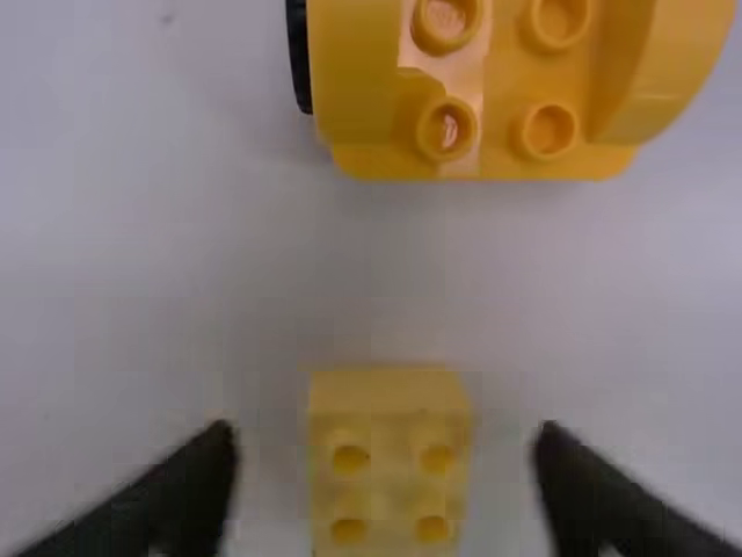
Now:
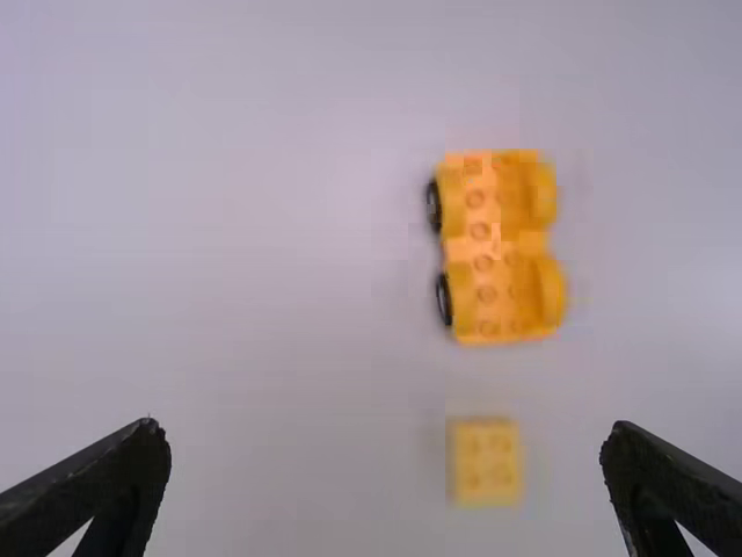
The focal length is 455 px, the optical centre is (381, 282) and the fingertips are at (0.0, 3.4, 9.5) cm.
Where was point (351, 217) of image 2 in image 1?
out of view
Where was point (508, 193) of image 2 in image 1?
out of view
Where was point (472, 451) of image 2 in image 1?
[343, 457]
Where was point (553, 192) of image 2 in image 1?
out of view
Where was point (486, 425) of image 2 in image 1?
[397, 380]
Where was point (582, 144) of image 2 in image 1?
out of view
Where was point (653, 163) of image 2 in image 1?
out of view
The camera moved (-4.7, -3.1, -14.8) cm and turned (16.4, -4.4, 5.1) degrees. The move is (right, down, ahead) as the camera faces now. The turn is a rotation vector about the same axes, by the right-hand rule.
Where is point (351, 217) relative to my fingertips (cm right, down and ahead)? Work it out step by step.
In image 1: out of view, so can't triangulate
Estimated depth ≈ 24.2 cm
Right of the camera = (x − centre x) × depth / focal length = (351 − 381) × 24.2 / 455 = -1.6 cm
Down from the camera = (y − centre y) × depth / focal length = (217 − 282) × 24.2 / 455 = -3.5 cm
Offset = (right, down, depth) − fingertips = (-1.6, -3.5, 24.2) − (0.0, 3.4, 9.5) = (-1.6, -6.9, 14.7) cm
Between the fingers? no
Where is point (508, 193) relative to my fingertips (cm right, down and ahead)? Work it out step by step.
In image 1: out of view, so can't triangulate
Estimated depth ≈ 22.1 cm
Right of the camera = (x − centre x) × depth / focal length = (508 − 381) × 22.1 / 455 = 6.2 cm
Down from the camera = (y − centre y) × depth / focal length = (193 − 282) × 22.1 / 455 = -4.3 cm
Offset = (right, down, depth) − fingertips = (6.2, -4.3, 22.1) − (0.0, 3.4, 9.5) = (6.2, -7.7, 12.6) cm
Between the fingers? no
